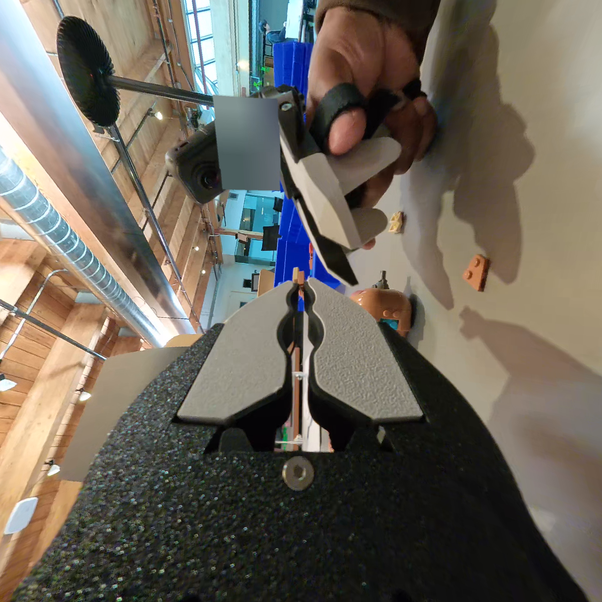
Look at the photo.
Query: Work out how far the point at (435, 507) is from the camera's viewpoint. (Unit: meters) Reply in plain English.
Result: 0.045 m, roughly.
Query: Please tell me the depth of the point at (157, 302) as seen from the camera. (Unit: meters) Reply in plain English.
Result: Its depth is about 4.249 m.
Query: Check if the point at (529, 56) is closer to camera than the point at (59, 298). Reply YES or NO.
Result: YES.
